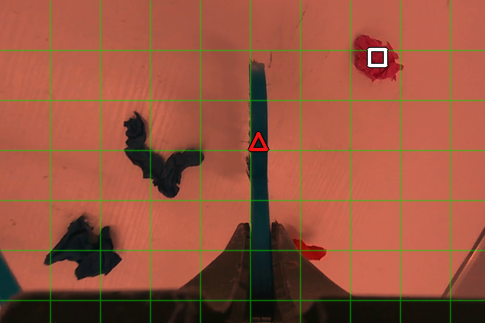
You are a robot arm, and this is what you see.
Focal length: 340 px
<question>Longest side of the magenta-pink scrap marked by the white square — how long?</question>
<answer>Roughly 0.042 meters.</answer>
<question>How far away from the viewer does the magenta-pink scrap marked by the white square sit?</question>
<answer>Roughly 0.262 meters.</answer>
